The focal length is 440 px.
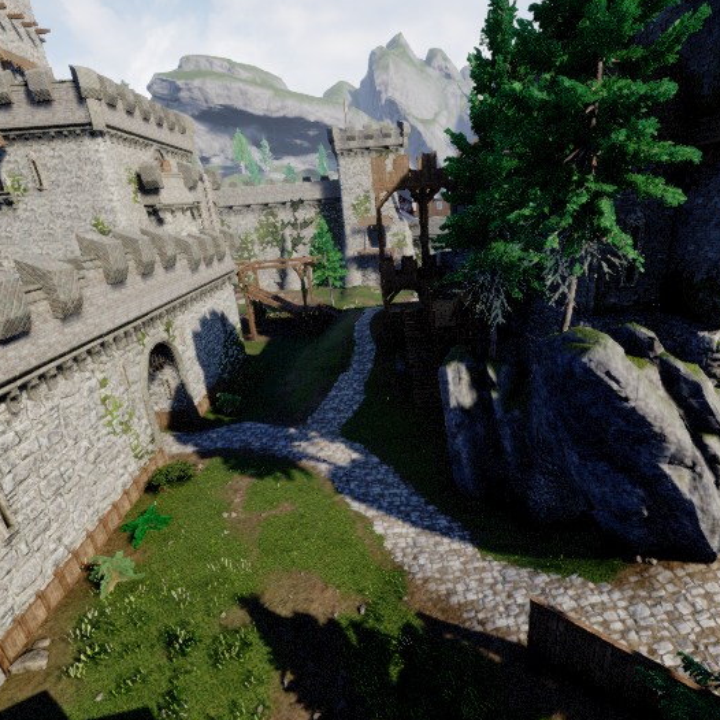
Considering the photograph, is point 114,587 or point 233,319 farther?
point 233,319

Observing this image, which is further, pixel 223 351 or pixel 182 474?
pixel 223 351

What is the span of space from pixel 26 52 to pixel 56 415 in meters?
46.3

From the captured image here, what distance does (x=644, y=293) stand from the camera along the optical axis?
16200 millimetres

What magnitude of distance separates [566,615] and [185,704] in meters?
10.8

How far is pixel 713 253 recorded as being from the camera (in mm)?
13657

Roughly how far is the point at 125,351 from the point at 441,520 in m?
17.6

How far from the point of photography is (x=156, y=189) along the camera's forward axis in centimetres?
4183

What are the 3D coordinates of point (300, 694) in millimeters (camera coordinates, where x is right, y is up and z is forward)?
(-1663, -9562, 12185)

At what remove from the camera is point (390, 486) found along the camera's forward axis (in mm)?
21239

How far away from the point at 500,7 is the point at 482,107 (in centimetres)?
298

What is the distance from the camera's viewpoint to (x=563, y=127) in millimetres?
10908

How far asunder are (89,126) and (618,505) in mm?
43254

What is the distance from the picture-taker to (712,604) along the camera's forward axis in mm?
10908

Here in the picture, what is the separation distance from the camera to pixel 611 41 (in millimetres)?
9580

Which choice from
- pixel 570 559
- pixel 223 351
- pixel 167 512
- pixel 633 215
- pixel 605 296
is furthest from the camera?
pixel 223 351

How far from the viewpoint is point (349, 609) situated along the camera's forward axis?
14.8 meters

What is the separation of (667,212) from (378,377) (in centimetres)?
2052

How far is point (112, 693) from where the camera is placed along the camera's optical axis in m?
12.8

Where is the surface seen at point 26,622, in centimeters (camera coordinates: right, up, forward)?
(-1117, -887, 1510)

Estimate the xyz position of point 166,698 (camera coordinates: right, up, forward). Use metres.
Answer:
(-5.51, -9.73, 12.48)

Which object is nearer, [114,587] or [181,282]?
[114,587]

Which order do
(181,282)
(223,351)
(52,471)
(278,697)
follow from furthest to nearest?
(223,351), (181,282), (52,471), (278,697)
